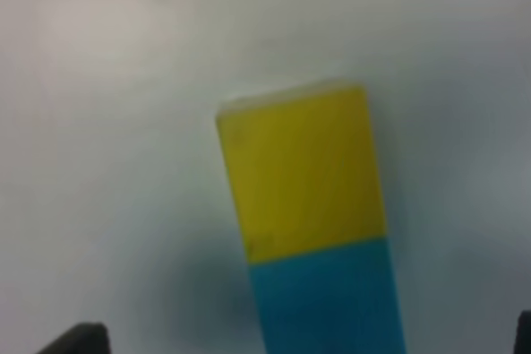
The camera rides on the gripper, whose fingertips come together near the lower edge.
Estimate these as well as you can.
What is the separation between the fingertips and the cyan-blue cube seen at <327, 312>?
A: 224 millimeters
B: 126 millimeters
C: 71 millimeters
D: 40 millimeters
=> D
